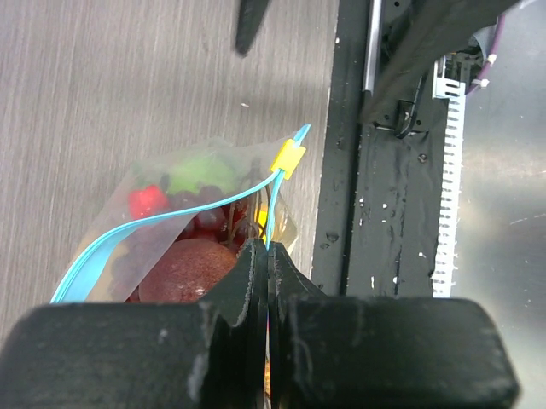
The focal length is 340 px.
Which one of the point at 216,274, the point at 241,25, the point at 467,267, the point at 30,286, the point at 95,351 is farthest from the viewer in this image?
the point at 467,267

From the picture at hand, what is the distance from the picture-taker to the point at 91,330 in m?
0.032

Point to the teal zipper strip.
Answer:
[271,223]

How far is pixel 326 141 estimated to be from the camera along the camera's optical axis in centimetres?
39.4

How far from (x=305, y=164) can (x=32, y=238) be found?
0.980ft

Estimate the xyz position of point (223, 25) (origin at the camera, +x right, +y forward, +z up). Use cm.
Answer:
(-5.8, 37.8, 20.6)

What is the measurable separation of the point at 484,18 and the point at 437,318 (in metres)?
0.123

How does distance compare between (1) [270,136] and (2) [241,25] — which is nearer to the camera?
(2) [241,25]

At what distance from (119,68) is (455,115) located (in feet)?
1.292

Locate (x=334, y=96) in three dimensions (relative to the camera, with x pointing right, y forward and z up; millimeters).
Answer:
(72, 397, 130)

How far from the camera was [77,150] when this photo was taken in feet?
1.154

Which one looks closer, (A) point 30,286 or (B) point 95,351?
(B) point 95,351

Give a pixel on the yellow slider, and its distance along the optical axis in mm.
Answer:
(287, 158), 133 mm

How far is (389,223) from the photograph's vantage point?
389 mm

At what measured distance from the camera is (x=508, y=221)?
40.8 cm

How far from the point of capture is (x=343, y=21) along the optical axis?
40.2 cm

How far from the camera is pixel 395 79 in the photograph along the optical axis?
138 mm

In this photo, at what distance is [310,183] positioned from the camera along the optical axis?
1.252 ft

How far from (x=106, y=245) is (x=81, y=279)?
0.67 inches
